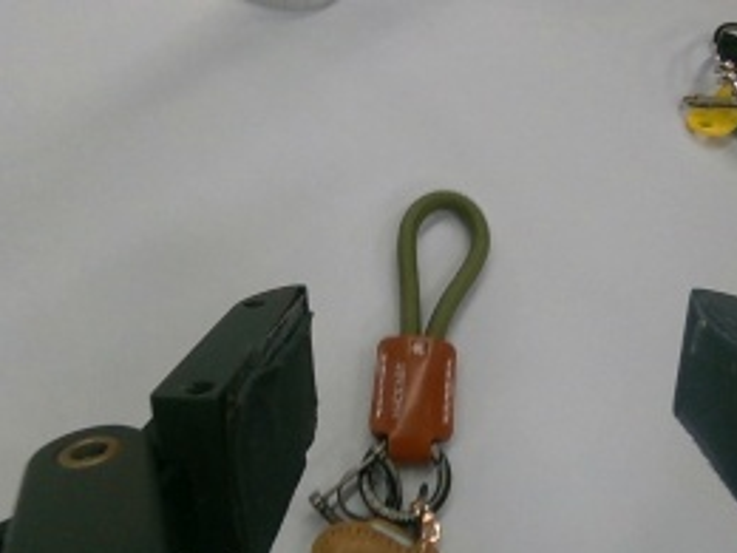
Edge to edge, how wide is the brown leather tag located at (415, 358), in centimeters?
About 2.4 centimeters

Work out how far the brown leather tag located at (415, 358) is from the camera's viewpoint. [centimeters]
About 19.3 centimeters

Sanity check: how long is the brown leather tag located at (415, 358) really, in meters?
About 0.040 meters

